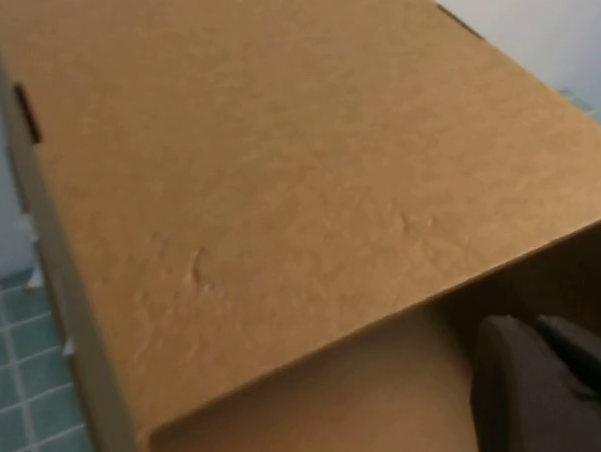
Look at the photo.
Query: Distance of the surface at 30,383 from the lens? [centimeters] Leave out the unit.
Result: 47.8
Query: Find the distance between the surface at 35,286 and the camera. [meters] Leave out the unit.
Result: 0.545
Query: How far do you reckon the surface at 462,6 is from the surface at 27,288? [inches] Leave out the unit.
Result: 21.0
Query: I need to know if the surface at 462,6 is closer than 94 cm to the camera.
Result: yes
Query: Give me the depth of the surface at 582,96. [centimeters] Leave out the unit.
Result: 92.4
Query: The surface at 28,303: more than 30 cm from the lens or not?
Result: yes
